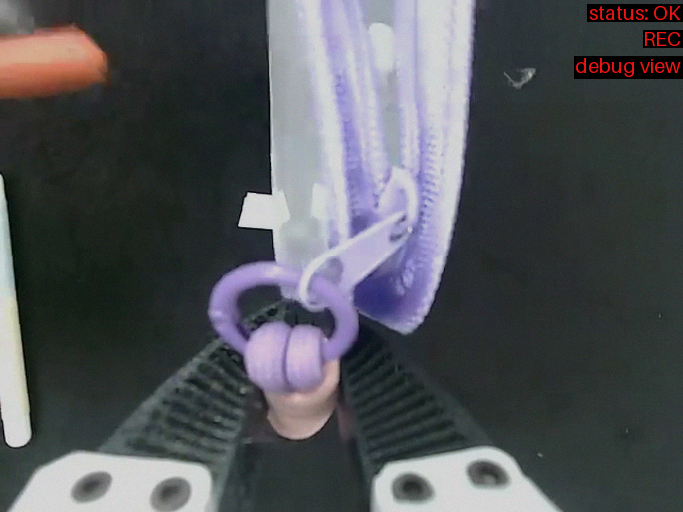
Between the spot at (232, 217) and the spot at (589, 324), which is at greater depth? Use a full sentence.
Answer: Comparing how far the spot at (232, 217) and the spot at (589, 324) are from the camera, the farther is the spot at (589, 324).
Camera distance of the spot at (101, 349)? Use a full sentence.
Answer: In this image, the depth of the spot at (101, 349) is roughly 26.7 cm.
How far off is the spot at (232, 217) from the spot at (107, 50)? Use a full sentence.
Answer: Measured in 3D, the distance from the spot at (107, 50) to the spot at (232, 217) is 11.4 cm.
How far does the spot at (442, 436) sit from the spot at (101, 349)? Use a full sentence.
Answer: Going straight from the spot at (101, 349) to the spot at (442, 436) covers 23.3 cm.
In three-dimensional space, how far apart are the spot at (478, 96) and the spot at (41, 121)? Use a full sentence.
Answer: The Euclidean distance from the spot at (478, 96) to the spot at (41, 121) measures 25.7 cm.
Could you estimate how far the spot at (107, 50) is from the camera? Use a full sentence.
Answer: The z-distance from the camera to the spot at (107, 50) is 27.0 cm.
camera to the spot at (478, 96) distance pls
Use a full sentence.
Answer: The depth at the spot at (478, 96) is 31.2 cm.
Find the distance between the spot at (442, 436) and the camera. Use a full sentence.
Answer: The spot at (442, 436) lies at roughly 8.8 cm from the camera.
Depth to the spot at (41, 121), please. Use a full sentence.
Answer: Measured from the camera, the spot at (41, 121) is 26.3 cm away.
